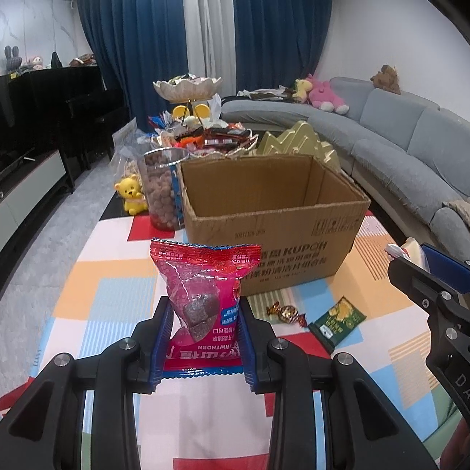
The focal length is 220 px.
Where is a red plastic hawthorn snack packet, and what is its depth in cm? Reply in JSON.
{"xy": [202, 276], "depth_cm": 9.9}
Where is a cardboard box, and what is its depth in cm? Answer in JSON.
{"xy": [304, 213], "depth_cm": 21.4}
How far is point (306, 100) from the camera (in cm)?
188.6
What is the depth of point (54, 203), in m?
1.414
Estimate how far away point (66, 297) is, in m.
0.327
